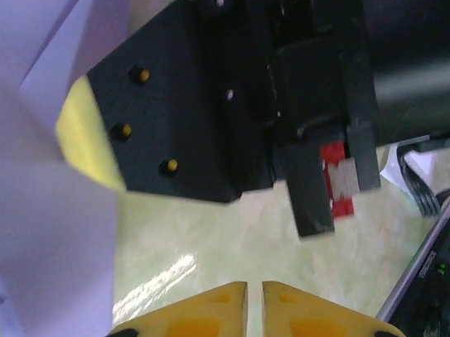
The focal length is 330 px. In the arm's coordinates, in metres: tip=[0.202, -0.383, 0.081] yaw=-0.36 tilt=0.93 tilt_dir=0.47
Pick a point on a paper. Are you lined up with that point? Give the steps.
Paper: at (50, 220)
Where the gripper would land if lowered straight down: (153, 254)
Gap right in the image ~ -0.041 m
Gap up in the image ~ 0.016 m
Image right, in the arm's axes = (cos(yaw), sin(yaw)) = (cos(-0.36), sin(-0.36)) = (0.936, -0.352)
Image up, in the arm's axes = (-sin(yaw), cos(yaw)) = (0.352, 0.936)
Move = gap right * image right + gap up * image up = -0.041 * (0.936, -0.352) + 0.016 * (0.352, 0.936) = (-0.033, 0.029) m
Goal = tip + move = (0.202, -0.383) + (-0.033, 0.029) = (0.169, -0.354) m
Distance to move = sqrt((-0.033)**2 + 0.029**2) = 0.044 m
Lined up (within 0.02 m)? 0.044 >= 0.02, so no
